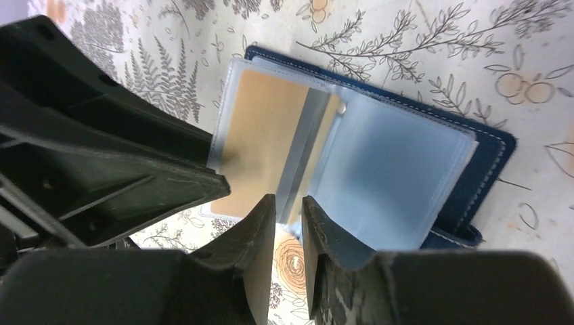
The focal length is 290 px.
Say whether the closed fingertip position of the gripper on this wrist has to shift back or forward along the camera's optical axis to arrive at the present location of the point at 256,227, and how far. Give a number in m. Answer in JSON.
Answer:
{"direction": "back", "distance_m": 0.051}

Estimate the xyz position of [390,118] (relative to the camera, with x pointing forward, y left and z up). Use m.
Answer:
(0.135, -0.047, 0.022)

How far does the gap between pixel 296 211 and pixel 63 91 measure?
140mm

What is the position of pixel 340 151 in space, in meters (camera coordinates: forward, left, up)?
(0.158, -0.027, 0.008)

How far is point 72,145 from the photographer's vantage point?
12.1 centimetres

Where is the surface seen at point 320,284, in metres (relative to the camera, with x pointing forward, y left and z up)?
(0.073, -0.008, -0.030)

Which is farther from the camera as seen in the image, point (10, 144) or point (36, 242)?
point (36, 242)

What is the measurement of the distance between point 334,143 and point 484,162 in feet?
0.231

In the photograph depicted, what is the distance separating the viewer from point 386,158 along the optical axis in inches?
5.45

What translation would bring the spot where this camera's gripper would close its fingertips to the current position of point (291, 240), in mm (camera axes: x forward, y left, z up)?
(48, -2, -32)

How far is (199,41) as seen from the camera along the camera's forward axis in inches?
9.08

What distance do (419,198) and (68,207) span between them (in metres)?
0.165

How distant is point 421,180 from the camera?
5.02 inches

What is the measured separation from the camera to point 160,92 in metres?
0.272

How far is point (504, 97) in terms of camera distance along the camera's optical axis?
0.120m

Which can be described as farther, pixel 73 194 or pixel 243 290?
pixel 73 194

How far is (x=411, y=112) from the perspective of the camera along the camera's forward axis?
0.431 ft

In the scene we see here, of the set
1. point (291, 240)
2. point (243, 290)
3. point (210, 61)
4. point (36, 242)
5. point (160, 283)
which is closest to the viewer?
point (160, 283)

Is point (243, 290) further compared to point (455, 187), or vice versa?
point (455, 187)

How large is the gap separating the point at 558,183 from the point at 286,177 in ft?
0.398

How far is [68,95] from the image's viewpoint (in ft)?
0.484

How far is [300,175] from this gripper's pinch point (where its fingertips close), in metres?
0.027

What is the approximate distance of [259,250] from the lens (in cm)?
8.9

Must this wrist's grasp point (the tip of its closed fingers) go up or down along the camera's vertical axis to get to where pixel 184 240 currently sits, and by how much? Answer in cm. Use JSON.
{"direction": "down", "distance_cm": 5.3}

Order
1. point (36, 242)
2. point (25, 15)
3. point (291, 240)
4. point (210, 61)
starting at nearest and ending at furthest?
point (36, 242) → point (291, 240) → point (210, 61) → point (25, 15)

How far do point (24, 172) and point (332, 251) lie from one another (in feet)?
0.451
